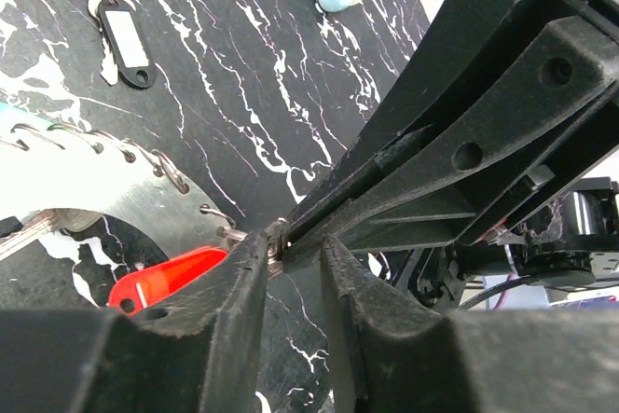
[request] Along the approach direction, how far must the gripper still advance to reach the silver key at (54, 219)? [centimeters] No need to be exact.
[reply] 2 cm
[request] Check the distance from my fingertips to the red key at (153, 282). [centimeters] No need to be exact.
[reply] 5 cm
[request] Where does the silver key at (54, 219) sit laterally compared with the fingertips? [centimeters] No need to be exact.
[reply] Left: 10 cm
